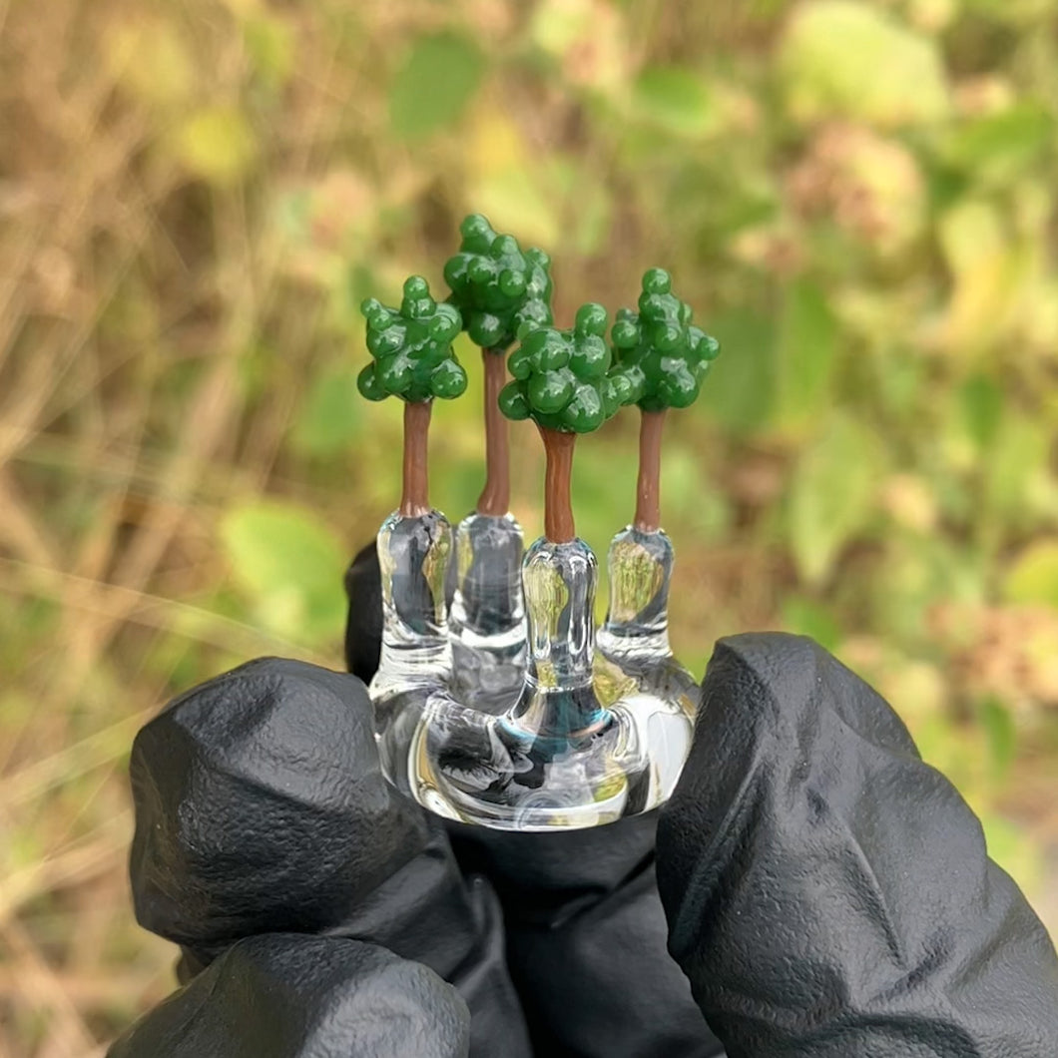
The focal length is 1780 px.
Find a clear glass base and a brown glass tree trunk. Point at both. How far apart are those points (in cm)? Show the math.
Clear glass base: at (547, 721), depth ≈ 12.2 cm
Brown glass tree trunk: at (494, 440), depth ≈ 13.1 cm
Gap across the image ≈ 2.0 cm
Depth gap = 13.1 - 12.2 = 0.9 cm
Total distance = sqrt(gap across the image^2 + depth gap^2) = sqrt(2.0^2 + 0.9^2) = 2.2 cm
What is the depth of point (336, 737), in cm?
11.7
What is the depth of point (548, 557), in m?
0.116
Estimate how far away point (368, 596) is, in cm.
14.2
